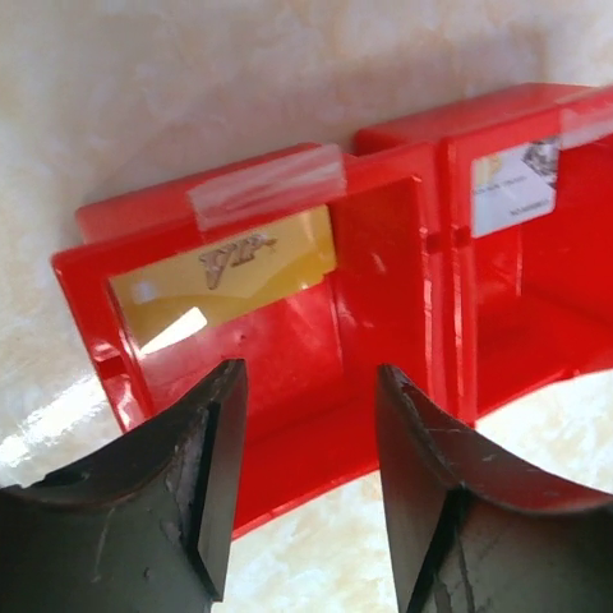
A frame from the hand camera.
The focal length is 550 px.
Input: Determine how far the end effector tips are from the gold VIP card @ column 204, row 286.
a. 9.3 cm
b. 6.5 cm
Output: a. 9.3 cm
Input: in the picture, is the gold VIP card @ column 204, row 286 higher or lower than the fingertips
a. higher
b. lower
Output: a. higher
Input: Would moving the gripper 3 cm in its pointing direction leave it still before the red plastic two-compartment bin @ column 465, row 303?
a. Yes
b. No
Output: a. Yes
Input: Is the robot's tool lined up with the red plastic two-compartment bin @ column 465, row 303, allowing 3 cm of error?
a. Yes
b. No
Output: b. No
